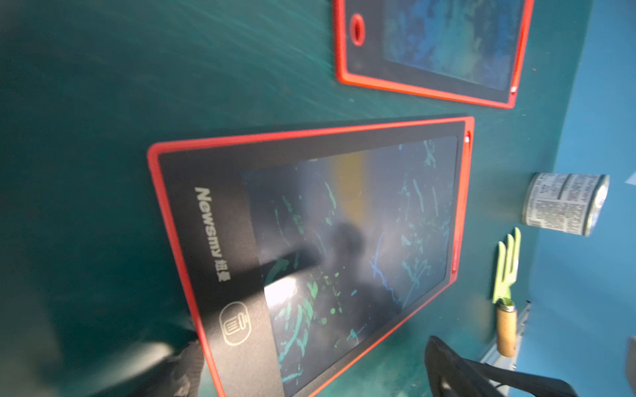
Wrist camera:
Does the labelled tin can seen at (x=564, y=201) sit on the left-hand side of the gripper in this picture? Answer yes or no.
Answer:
No
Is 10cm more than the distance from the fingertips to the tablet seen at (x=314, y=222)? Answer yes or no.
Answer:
Yes
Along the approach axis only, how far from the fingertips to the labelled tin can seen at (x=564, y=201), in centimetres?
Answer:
Looks like 18.3cm.
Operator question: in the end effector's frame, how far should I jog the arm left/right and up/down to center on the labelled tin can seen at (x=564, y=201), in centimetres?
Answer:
The gripper should go 30.3cm to the right and 2.2cm down.
